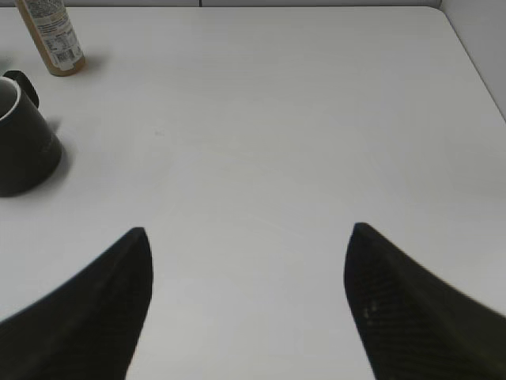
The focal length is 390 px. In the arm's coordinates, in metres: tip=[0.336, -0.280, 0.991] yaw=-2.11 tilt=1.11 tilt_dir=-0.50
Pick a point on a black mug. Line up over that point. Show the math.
Black mug: at (24, 143)
Where the gripper would land: below the image
Error right in the image ≈ -0.219 m
Error up in the image ≈ 0.204 m
Image right, in the arm's axes = (cos(yaw), sin(yaw)) = (cos(-2.11), sin(-2.11)) = (-0.513, -0.858)
Image up, in the arm's axes = (-sin(yaw), cos(yaw)) = (0.858, -0.513)
Move = error right * image right + error up * image up = -0.219 * (-0.513, -0.858) + 0.204 * (0.858, -0.513) = (0.287, 0.083) m
New position = tip + move = (0.336, -0.280) + (0.287, 0.083) = (0.623, -0.197) m
Length of the move = sqrt(0.287^2 + 0.083^2) = 0.299 m
Already lined up (within 0.02 m)? 0.299 >= 0.02, so no
